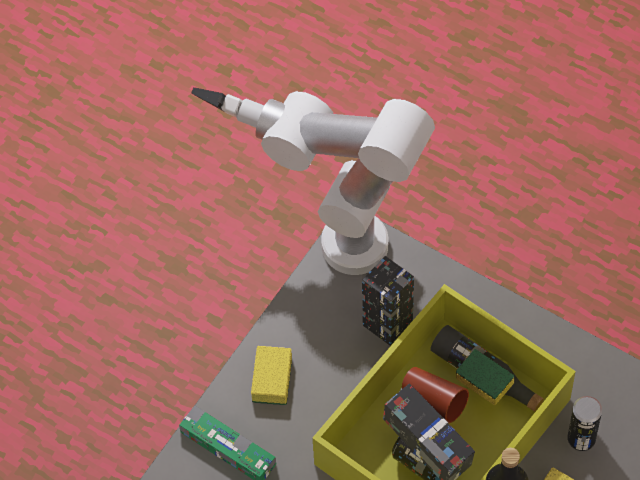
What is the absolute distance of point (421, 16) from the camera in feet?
16.684

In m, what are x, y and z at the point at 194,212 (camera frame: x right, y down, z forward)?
(-0.294, -0.064, 4.823)

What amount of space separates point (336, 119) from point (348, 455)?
63.1cm

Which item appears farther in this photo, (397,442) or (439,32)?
(439,32)

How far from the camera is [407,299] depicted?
12.685 ft

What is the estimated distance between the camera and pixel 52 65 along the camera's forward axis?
504.1 cm

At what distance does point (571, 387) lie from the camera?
3834 mm

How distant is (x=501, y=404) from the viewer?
3.883 m

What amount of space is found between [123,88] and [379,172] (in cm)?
148.1

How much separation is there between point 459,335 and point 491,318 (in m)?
0.085

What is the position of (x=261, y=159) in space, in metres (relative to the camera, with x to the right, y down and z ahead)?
(-0.139, -0.191, 4.890)

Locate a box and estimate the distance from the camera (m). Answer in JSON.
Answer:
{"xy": [227, 444], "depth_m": 3.821}

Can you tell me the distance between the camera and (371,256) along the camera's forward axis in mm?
4013

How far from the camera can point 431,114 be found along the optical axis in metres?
4.941

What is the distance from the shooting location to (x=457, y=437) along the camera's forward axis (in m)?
3.674

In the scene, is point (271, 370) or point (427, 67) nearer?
point (271, 370)

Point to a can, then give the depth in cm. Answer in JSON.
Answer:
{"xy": [584, 423], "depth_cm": 372.6}

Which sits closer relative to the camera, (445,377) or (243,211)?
(445,377)

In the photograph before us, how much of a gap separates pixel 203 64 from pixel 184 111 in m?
0.143
